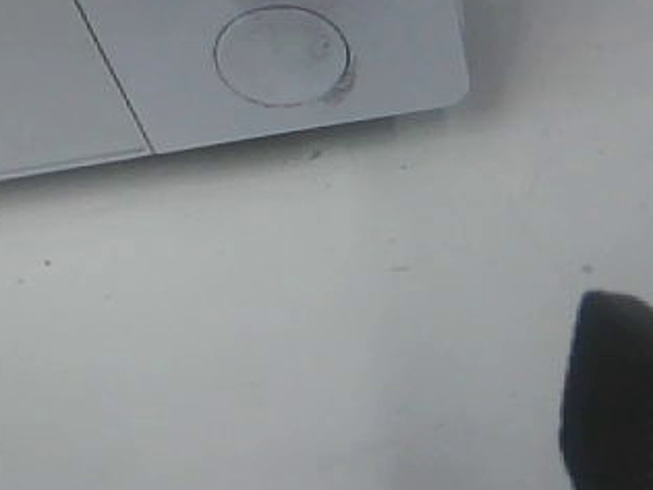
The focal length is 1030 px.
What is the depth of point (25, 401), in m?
0.28
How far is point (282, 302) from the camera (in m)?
0.27
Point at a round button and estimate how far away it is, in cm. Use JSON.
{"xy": [282, 57], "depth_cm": 27.2}
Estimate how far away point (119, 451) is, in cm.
25.6
